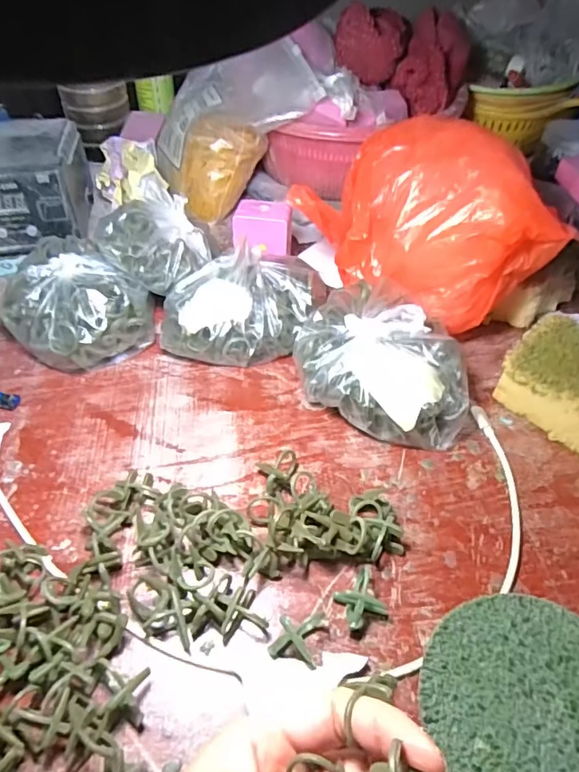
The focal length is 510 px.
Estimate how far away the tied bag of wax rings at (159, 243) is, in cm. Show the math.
Edges: (141, 182), (211, 260)
Real span ≈ 8.8 cm
Apparent span = √((211 - 141)² + (260 - 182)²) = 105 px
Depth = focal length × real span / apparent span = 510 × 8.8 / 105 = 42.7 cm
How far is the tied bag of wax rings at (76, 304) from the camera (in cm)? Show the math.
Edges: (26, 255), (140, 349)
Real span ≈ 12.1 cm
Apparent span = √((140 - 26)² + (349 - 255)²) = 148 px
Depth = focal length × real span / apparent span = 510 × 12.1 / 148 = 41.7 cm
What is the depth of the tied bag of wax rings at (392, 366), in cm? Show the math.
Edges: (298, 328), (468, 421)
Real span ≈ 14.4 cm
Apparent span = √((468 - 298)² + (421 - 328)²) = 194 px
Depth = focal length × real span / apparent span = 510 × 14.4 / 194 = 37.9 cm
